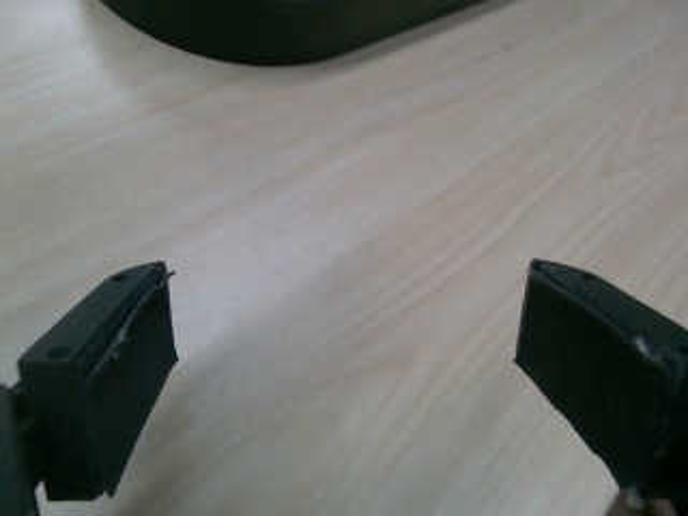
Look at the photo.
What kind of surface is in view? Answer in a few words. Light wood-grain surface
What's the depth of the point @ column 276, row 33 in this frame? 174 millimetres
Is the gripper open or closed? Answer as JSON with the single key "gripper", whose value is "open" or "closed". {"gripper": "open"}
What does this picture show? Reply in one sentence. A robot gripper's two dark fingers reach over a pale wood-grain surface, with part of a dark, rounded object visible at the top edge.
